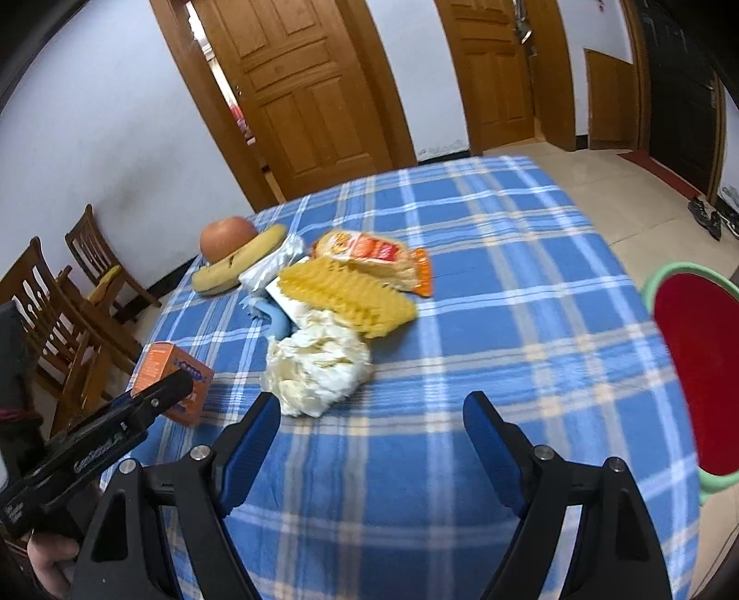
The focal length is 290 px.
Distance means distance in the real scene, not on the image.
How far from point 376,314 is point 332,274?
0.135ft

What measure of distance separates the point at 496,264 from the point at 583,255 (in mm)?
84

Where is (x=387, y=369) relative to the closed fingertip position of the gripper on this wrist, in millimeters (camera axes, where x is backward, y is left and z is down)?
(-53, -10, -5)

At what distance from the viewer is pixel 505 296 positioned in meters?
0.19

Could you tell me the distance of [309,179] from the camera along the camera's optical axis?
1712 millimetres

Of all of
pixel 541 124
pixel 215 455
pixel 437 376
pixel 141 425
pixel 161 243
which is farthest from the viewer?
pixel 541 124

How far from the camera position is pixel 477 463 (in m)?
0.13

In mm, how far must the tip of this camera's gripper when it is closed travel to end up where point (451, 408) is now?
53

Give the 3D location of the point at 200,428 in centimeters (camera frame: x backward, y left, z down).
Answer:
(-19.2, 14.2, 9.0)

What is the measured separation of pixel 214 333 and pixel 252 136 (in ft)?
5.96

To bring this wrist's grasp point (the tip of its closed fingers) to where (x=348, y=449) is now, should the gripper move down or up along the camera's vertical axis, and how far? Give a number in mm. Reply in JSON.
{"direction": "down", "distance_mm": 40}

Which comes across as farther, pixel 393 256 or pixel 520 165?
pixel 520 165

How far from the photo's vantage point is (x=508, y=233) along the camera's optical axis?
0.23 metres

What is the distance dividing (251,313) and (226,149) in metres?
1.44

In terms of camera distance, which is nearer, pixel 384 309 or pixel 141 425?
pixel 141 425

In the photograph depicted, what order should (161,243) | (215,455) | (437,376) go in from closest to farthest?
(215,455) → (437,376) → (161,243)

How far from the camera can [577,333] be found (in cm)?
15.2

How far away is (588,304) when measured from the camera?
16.0 centimetres

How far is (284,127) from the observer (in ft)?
4.68

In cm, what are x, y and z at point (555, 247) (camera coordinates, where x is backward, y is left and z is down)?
(-20.1, -16.0, -6.3)

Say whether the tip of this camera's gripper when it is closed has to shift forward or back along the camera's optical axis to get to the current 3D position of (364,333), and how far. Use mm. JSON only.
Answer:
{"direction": "forward", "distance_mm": 29}

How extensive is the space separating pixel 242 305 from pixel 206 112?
1435 millimetres

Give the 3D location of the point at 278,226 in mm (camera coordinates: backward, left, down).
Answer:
(-312, 109, -112)

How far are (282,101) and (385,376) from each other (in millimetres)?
1841

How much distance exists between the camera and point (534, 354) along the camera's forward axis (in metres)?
0.15

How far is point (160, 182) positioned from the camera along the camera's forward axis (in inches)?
44.74
